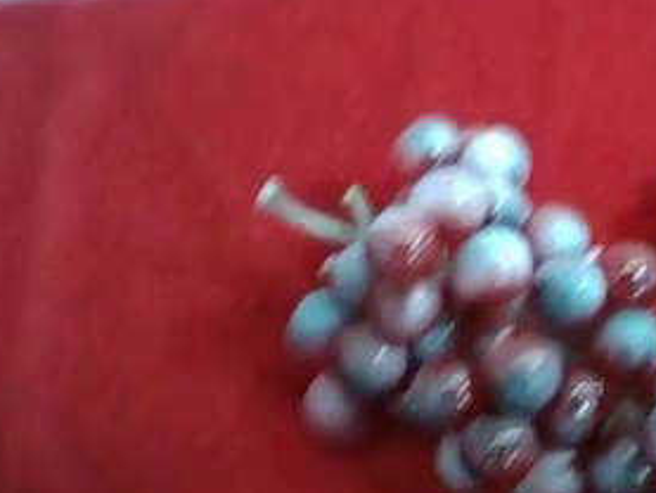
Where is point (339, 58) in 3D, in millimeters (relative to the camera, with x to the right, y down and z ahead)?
(4, -59, 452)

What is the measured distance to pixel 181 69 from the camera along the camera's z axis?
0.446 m

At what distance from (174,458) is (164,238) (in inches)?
2.64

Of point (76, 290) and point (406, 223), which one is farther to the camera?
point (76, 290)

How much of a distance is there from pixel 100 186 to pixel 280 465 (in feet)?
0.330

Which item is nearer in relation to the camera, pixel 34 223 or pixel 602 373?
pixel 602 373

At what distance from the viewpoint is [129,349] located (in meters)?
0.393

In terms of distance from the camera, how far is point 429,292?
0.346 m

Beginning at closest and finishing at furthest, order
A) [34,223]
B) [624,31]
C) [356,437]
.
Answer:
[356,437] → [34,223] → [624,31]

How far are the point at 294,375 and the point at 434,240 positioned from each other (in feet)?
0.231

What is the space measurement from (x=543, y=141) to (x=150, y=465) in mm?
153

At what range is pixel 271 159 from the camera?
42.8 centimetres

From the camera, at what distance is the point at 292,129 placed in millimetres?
435

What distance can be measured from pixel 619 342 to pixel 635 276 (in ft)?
0.067

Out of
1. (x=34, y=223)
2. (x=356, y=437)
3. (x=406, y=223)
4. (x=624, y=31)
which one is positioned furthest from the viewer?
(x=624, y=31)

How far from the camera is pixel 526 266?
34.2cm

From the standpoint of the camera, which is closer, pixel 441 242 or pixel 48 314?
pixel 441 242

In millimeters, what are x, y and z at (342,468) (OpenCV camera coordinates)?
(4, 57, 376)

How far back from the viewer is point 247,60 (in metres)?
0.450

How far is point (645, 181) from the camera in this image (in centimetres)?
43.0

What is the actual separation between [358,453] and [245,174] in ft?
0.309

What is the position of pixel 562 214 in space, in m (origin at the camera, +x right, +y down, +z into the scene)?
(0.060, -0.008, 0.367)

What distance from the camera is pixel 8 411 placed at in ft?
1.254
